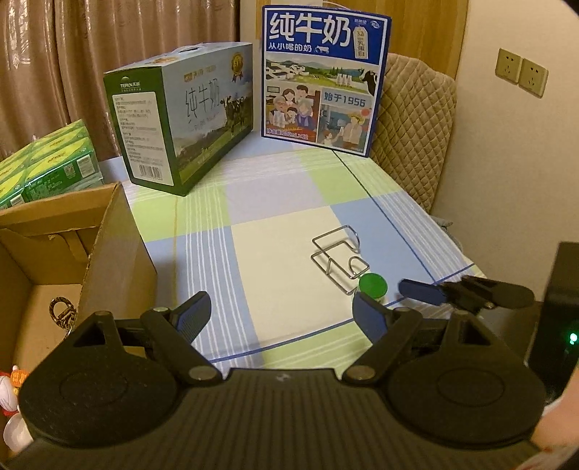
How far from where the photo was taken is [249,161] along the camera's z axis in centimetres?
47.5

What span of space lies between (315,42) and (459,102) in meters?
0.593

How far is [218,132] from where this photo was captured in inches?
17.27

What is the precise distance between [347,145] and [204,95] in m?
0.284

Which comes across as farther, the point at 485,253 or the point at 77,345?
the point at 485,253

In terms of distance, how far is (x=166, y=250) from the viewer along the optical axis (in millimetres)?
316

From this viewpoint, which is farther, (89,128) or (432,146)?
(89,128)

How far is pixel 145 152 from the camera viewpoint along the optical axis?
35.6 cm

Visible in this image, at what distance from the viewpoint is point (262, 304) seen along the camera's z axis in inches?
10.68

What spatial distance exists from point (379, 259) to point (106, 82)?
1.485ft

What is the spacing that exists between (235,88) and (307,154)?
0.187 metres

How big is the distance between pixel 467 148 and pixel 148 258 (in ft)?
2.958

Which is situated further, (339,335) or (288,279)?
(288,279)

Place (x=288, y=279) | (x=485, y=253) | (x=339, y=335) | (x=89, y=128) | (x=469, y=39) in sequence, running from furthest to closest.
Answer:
(x=89, y=128)
(x=485, y=253)
(x=469, y=39)
(x=288, y=279)
(x=339, y=335)

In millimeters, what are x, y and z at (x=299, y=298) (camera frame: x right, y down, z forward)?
(17, 72, 278)

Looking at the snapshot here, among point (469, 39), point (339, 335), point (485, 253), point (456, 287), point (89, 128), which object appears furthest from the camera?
point (89, 128)

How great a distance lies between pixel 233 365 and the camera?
0.727 feet

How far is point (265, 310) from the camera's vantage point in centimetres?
26.6

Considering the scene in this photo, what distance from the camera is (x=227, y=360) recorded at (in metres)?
0.225

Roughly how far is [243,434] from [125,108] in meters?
0.406

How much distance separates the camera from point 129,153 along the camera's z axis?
370mm

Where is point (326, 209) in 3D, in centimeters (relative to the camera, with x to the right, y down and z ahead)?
(6.2, -3.0, 38.5)

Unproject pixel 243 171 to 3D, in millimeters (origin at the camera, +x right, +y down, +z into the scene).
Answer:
(-67, -99, 448)
